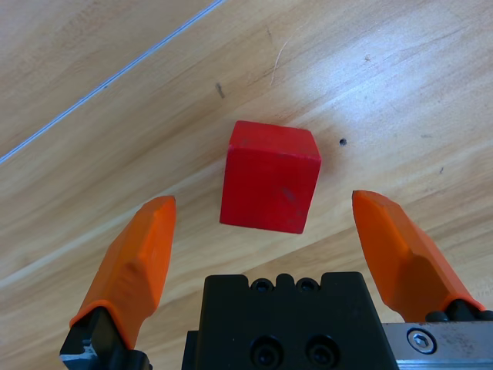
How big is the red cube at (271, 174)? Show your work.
Actual size ≈ 5.3 cm
Edge pixels: (265, 229), (278, 125)
Apparent size = √((278 − 265)² + (229 − 125)²) = 105 px
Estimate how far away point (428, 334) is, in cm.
6.5
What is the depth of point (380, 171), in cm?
17.0
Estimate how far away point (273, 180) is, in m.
0.13
